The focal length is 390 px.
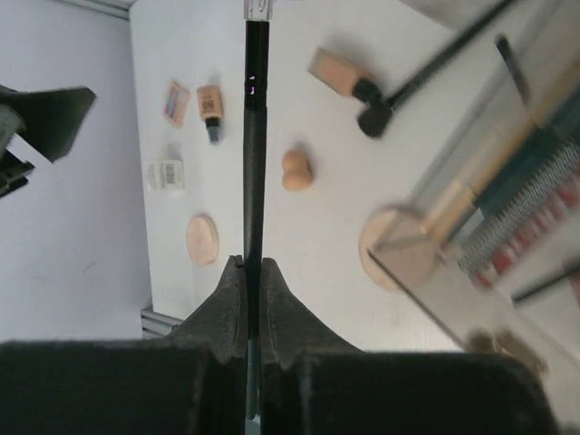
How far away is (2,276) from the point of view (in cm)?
71.4

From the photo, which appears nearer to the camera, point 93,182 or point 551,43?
point 551,43

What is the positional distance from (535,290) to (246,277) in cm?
31.9

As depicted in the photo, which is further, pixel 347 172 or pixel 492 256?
pixel 347 172

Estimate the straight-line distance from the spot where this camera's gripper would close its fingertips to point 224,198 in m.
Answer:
0.512

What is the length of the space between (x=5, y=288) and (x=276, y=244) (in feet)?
1.861

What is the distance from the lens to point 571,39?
1.041 ft

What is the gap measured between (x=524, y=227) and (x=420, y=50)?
26.1 centimetres

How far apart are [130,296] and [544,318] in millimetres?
820

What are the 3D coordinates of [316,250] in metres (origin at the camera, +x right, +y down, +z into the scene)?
(0.033, 0.043, 0.513)

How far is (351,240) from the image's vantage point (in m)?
0.474

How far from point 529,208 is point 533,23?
21.8cm

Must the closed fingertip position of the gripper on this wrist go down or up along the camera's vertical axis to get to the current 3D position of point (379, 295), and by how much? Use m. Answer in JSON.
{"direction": "down", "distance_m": 0.072}

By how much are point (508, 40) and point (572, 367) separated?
0.902 feet

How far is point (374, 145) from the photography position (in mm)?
444

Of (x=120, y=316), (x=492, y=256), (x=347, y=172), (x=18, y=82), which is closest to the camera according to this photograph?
(x=492, y=256)

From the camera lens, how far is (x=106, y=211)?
864 millimetres

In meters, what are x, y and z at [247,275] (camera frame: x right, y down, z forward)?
(-0.013, 0.018, 0.119)

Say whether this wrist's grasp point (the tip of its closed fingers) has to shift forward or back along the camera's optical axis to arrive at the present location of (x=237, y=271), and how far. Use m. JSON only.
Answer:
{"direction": "back", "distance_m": 0.027}

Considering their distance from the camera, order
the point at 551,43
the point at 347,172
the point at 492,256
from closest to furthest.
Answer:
the point at 492,256
the point at 551,43
the point at 347,172

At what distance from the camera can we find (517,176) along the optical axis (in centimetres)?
20.3

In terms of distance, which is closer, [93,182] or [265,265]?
[265,265]

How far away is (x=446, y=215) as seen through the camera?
394 millimetres

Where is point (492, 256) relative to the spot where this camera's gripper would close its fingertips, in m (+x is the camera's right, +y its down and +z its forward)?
(0.122, 0.004, 0.069)

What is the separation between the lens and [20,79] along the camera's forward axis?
29.42 inches

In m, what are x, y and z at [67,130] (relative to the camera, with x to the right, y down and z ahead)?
(-0.187, -0.073, 0.312)

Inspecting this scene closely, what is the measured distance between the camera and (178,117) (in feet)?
2.415
